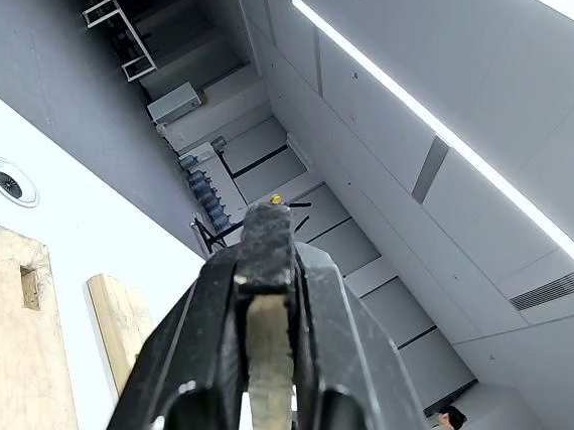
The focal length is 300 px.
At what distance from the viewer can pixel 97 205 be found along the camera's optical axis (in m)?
0.433

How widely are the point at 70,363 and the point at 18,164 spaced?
0.714ft

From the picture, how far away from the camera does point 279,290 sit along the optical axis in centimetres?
6.2

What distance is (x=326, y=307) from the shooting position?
65 mm

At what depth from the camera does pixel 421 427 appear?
4.8 cm

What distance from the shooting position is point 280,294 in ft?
0.206

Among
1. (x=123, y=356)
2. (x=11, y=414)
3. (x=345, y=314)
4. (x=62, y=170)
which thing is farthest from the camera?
(x=62, y=170)

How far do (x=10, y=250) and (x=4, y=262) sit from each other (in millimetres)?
14

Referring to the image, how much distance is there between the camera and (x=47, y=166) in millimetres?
370

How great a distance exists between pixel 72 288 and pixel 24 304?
100 mm

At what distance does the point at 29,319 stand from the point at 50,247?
12.7 cm

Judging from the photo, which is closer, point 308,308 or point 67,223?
point 308,308

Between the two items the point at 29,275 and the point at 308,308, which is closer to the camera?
the point at 308,308

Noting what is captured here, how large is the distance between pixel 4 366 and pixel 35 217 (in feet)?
0.610

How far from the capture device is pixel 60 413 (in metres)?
0.181

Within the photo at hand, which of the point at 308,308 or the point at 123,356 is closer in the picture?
the point at 308,308

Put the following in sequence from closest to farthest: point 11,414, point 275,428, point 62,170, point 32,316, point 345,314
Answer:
1. point 345,314
2. point 275,428
3. point 11,414
4. point 32,316
5. point 62,170

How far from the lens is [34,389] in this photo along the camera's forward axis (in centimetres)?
17.3

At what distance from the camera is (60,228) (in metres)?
0.330

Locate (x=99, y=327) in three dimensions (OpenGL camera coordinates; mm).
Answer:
(-193, -116, -302)

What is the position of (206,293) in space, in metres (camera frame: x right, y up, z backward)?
(-0.018, -0.018, -0.068)

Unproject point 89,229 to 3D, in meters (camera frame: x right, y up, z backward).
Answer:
(-0.252, -0.018, -0.382)
